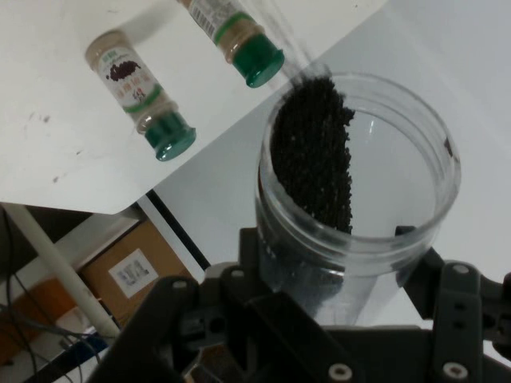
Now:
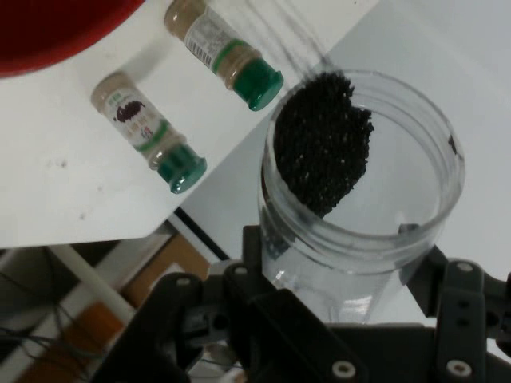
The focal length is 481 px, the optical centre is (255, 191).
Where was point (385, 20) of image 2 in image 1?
[378, 32]
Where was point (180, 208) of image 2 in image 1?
[153, 191]
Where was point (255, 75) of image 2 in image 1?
[256, 50]
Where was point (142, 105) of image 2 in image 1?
[137, 66]
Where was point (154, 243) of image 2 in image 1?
[120, 226]
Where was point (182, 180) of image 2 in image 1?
[169, 147]
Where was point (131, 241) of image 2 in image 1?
[100, 218]
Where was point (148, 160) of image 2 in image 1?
[136, 123]
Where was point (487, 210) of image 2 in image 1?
[453, 230]
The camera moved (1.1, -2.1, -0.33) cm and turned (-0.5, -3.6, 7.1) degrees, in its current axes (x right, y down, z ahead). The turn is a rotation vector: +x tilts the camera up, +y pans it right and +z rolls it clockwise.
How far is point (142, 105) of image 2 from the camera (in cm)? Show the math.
In image 1: (137, 66)
Lens distortion: small
Corrected for the turn = (137, 66) rotated by (0.5, 3.6, -7.1) degrees = (154, 77)
Parallax in y = 77 - 105 = -28 px
Pixels from centre = 77 - 191 = -114 px
Depth = (focal length * move down - pixels from centre * move ahead) / parallax = (481 * (-2.1) - (-114) * (-0.33)) / (-28) = (-1010.1 - 37.62) / (-28) = -1047.72 / (-28) = 37.4 cm
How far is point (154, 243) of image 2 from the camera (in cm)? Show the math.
In image 1: (120, 226)
Lens distortion: small
Corrected for the turn = (120, 226) rotated by (0.5, 3.6, -7.1) degrees = (157, 236)
Parallax in y = 236 - 243 = -7 px, too small to triangulate
Depth ~ 121.9 cm
